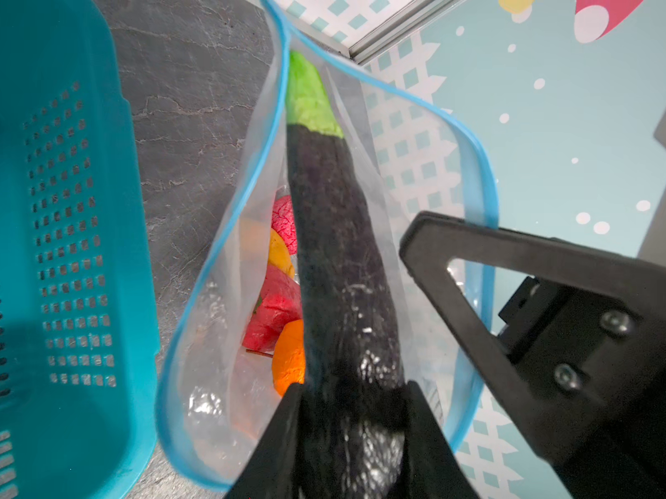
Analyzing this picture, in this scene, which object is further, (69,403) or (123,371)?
(69,403)

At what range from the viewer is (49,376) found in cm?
19.9

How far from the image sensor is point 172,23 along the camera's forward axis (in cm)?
29.9

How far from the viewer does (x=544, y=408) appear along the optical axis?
0.280ft

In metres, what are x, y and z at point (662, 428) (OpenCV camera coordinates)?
(0.092, 0.047, 0.074)

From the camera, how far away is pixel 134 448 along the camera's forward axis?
15.3 centimetres

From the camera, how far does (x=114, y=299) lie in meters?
0.158

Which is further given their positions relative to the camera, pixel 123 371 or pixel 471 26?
pixel 471 26

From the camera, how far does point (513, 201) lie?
0.486m

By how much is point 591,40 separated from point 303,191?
1.875ft

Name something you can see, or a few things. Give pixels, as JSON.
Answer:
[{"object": "eggplant", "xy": [334, 259]}, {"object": "zipper", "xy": [258, 165]}]

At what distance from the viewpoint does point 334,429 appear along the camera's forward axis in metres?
0.067

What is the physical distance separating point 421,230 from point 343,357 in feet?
0.143

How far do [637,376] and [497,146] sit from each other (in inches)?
19.99

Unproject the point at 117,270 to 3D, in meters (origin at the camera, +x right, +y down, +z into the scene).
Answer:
(-0.114, 0.010, 0.156)

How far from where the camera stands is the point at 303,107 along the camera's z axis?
0.077 meters

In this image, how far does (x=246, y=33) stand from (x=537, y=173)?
0.496 m

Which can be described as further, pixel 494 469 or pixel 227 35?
pixel 494 469
